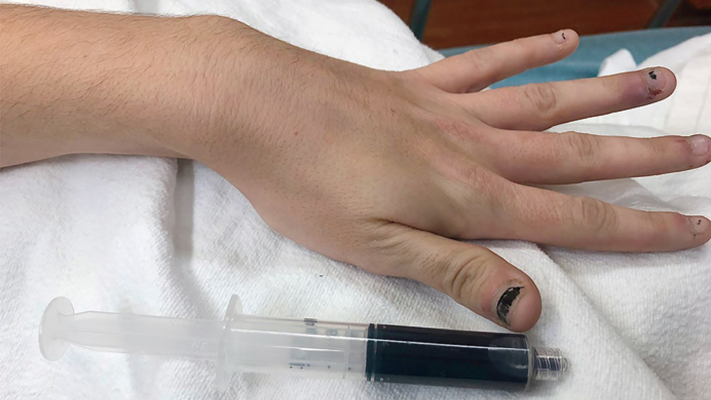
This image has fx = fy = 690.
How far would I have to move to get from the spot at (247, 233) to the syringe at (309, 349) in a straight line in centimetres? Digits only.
5

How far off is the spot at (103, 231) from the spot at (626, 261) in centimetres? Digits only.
18

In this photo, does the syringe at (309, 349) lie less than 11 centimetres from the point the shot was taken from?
Nope.

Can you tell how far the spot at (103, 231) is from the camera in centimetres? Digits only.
23

